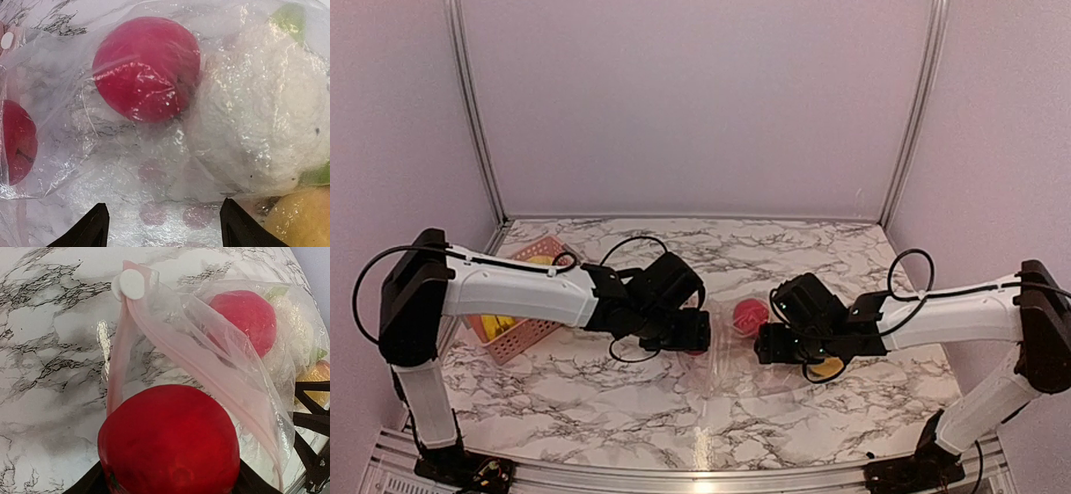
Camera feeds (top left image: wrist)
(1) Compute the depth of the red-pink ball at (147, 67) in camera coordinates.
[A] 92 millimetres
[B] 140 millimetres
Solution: A
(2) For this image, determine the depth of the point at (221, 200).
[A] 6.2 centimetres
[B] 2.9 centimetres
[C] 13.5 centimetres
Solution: C
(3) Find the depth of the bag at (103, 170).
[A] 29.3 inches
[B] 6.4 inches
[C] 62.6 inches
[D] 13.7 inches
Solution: B
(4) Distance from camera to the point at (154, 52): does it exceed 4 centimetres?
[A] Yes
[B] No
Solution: A
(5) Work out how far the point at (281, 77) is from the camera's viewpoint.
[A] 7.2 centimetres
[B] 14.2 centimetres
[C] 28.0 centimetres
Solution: A
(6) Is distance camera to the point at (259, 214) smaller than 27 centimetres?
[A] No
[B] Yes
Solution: B
